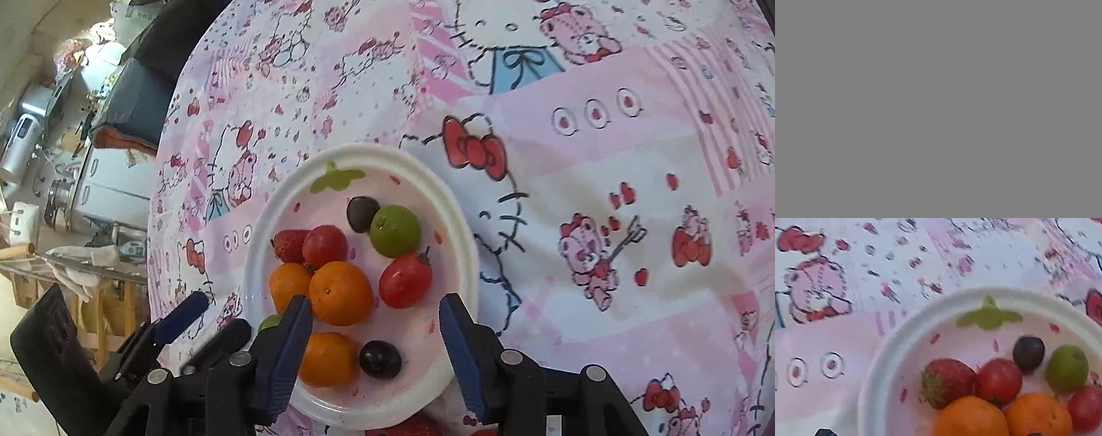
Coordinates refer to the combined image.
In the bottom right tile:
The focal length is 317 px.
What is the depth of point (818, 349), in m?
0.19
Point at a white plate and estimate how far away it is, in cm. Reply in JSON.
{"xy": [875, 431], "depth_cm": 16.6}
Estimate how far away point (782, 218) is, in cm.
25.2
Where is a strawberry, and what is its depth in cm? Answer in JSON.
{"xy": [947, 381], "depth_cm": 17.9}
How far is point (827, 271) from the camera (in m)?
0.22
